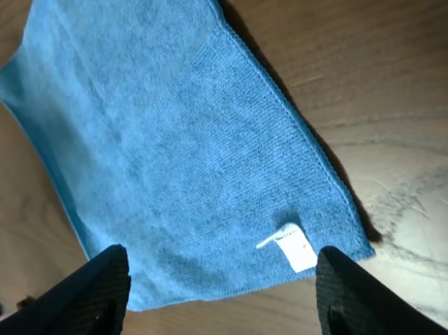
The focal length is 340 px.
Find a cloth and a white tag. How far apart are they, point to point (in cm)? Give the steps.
Cloth: at (183, 155), depth ~ 23.1 cm
White tag: at (290, 238), depth ~ 18.7 cm
Offset in the image plane ~ 7.9 cm
Depth offset = 23.1 - 18.7 = 4.4 cm
Total distance = sqrt(offset in the image plane**2 + depth offset**2) = sqrt(7.9**2 + 4.4**2) = 9.0 cm
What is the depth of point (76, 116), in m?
0.32
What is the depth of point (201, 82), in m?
0.20
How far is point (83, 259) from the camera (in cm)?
40.1
